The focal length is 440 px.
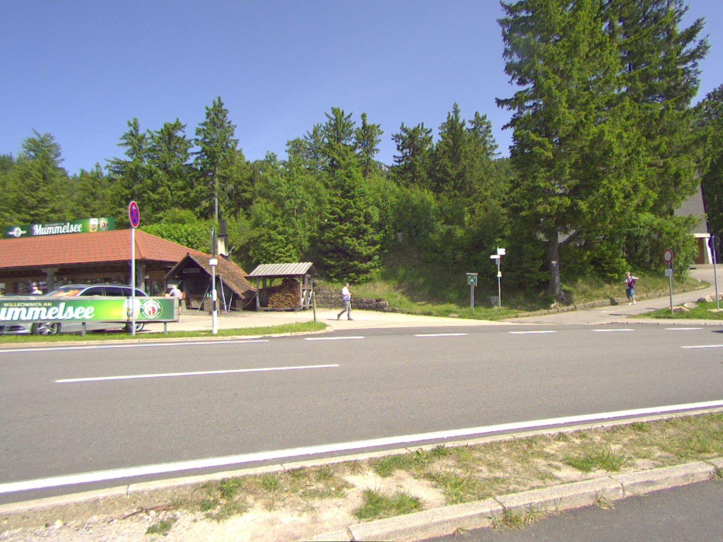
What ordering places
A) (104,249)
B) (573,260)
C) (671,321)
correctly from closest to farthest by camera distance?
(671,321)
(573,260)
(104,249)

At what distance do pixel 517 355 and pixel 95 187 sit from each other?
79369mm

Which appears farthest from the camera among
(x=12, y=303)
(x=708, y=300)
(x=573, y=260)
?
(x=573, y=260)

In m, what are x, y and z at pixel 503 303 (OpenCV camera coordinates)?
(7.55, 1.66, 23.91)

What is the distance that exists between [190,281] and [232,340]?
21.4m

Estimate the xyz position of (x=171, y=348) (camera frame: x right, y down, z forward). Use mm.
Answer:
(-3701, 1457, 8590)

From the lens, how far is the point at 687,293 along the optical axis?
982 inches

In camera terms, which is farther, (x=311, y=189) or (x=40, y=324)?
(x=311, y=189)

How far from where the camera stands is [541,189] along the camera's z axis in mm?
22874

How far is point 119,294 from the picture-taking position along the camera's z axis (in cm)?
1055

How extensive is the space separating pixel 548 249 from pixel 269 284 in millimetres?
17168

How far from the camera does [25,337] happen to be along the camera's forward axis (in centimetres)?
913

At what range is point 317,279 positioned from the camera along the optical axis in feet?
97.3

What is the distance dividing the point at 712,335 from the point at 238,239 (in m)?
33.3

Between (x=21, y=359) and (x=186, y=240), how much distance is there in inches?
1401

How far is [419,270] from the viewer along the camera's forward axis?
2867 centimetres

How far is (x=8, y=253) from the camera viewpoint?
31.0 m

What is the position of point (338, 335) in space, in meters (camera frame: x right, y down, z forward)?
(-0.55, 1.50, 10.79)

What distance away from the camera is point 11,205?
60.4m

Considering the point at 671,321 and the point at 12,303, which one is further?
the point at 671,321

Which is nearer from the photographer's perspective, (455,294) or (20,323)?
(20,323)

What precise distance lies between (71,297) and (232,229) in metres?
29.0

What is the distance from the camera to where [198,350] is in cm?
835
